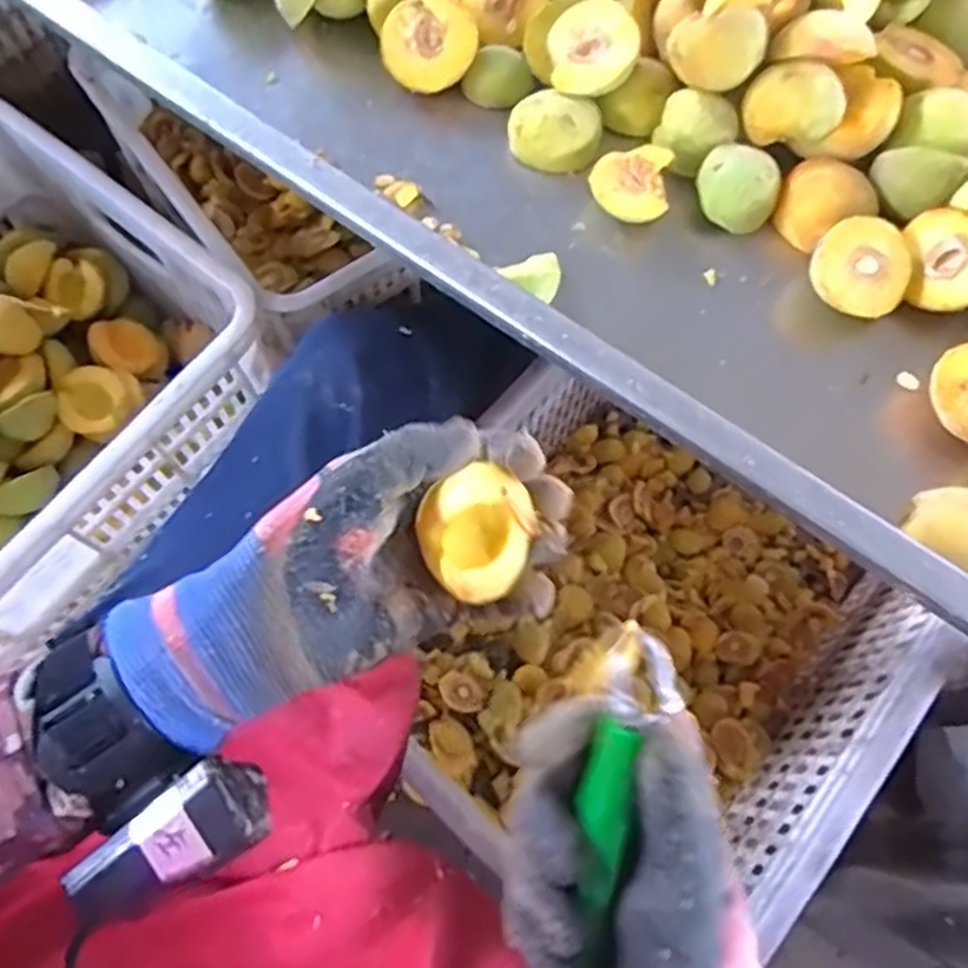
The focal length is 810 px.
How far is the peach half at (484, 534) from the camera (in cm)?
35.1
